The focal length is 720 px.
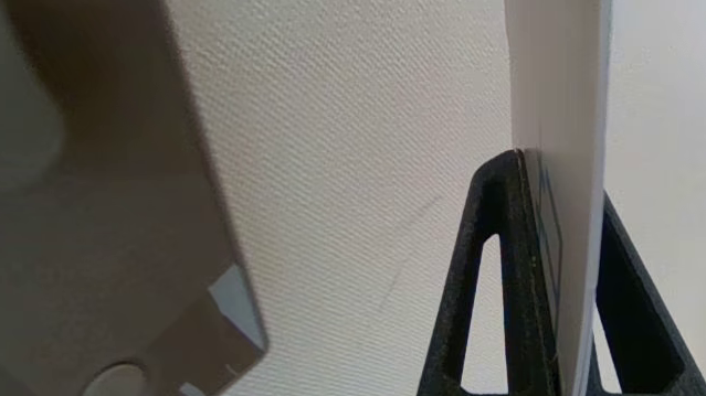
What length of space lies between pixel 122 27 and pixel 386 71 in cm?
10.4

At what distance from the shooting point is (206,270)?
0.164m

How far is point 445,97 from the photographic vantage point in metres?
0.249

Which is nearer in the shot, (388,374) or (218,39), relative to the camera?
(218,39)

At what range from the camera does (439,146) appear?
256 millimetres

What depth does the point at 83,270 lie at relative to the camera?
0.143 m

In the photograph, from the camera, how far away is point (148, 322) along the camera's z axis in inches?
6.20

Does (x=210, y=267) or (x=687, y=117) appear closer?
(x=210, y=267)

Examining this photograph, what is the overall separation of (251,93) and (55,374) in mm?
81

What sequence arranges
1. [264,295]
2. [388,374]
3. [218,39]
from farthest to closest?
1. [388,374]
2. [264,295]
3. [218,39]

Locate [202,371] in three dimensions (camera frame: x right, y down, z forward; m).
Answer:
(-0.034, 0.040, 0.173)

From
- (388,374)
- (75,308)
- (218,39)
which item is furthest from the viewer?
(388,374)

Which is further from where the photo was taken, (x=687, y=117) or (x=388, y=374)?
(x=687, y=117)

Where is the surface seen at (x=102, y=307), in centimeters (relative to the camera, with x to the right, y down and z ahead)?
(-4.8, 2.1, 14.8)

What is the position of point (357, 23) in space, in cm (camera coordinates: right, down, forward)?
(0.2, -5.0, 20.8)

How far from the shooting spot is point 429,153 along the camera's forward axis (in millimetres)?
254

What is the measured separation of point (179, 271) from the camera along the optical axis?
15.8 centimetres

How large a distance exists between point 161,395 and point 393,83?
0.377 ft

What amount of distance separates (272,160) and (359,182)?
3.8 centimetres

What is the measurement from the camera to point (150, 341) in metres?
0.160

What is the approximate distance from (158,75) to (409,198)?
0.427 feet

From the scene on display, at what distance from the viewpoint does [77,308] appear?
5.70 inches
